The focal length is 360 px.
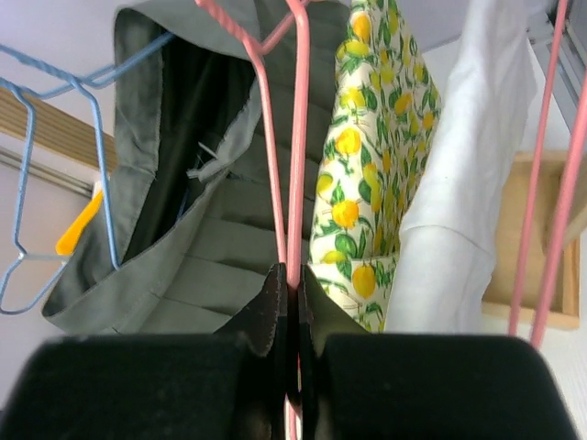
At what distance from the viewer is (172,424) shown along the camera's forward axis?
0.029 meters

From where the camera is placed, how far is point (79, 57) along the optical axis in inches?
25.23

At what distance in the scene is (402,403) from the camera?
30 mm

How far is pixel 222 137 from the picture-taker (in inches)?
12.44

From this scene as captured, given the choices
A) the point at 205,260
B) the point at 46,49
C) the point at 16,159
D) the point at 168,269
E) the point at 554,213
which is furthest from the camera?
the point at 16,159

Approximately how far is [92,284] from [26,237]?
79.7cm

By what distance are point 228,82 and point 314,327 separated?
1.017ft

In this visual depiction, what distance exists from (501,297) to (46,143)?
0.605 m

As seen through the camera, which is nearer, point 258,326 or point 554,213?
point 258,326

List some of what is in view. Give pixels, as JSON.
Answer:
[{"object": "blue hanger", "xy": [110, 225]}, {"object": "pink hanger", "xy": [298, 137]}]

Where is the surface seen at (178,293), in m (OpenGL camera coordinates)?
(-0.113, -0.067, -0.341)

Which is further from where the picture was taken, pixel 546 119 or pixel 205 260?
pixel 546 119

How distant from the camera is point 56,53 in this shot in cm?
63.1

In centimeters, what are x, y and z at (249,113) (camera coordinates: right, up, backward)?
(-3.9, 9.0, -29.3)

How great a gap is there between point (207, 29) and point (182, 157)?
0.109 m

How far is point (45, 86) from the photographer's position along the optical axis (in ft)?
2.291

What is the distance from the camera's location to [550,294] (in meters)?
0.459

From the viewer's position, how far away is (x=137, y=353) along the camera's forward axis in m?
0.033
